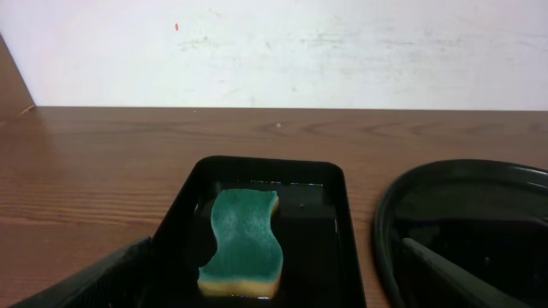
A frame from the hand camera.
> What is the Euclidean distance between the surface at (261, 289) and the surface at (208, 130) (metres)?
They're about 0.344 m apart.
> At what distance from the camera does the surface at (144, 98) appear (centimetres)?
Looks like 58.9 cm.
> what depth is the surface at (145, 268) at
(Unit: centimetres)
9.0 cm or so.
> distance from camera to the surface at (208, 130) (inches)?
Close to 20.4 in.
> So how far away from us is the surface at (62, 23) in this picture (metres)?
It's 0.510 m away.
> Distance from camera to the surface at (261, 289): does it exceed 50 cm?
no
